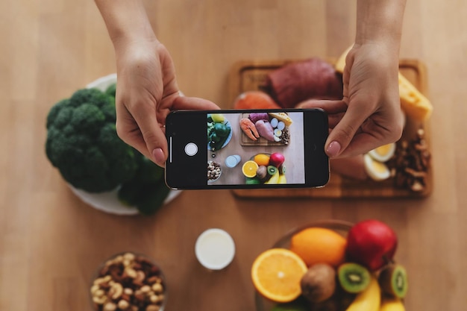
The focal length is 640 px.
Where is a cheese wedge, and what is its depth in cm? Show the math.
Pixel: (406, 94)
Endpoints: (339, 57), (431, 112)
Apparent span = √((431 − 339)² + (112 − 57)²) = 107 px
Physical span ≈ 16.1 cm
Depth = focal length × physical span / apparent span = 640 × 16.1 / 107 = 96.3 cm
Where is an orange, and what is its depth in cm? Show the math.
Pixel: (319, 246)
Endpoints: (290, 241), (345, 250)
Apparent span = √((345 − 290)² + (250 − 241)²) = 56 px
Physical span ≈ 7.8 cm
Depth = focal length × physical span / apparent span = 640 × 7.8 / 56 = 89.1 cm
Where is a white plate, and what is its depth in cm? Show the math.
Pixel: (111, 196)
Endpoints: (99, 78), (116, 214)
Apparent span = √((116 − 99)² + (214 − 78)²) = 137 px
Physical span ≈ 20.8 cm
Depth = focal length × physical span / apparent span = 640 × 20.8 / 137 = 97.2 cm
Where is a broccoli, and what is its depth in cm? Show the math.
Pixel: (89, 142)
Endpoints: (68, 98), (110, 189)
Apparent span = √((110 − 68)² + (189 − 98)²) = 100 px
Physical span ≈ 14.5 cm
Depth = focal length × physical span / apparent span = 640 × 14.5 / 100 = 92.8 cm
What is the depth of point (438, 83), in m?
1.00
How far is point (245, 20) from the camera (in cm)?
102.3
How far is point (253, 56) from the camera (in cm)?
101.4
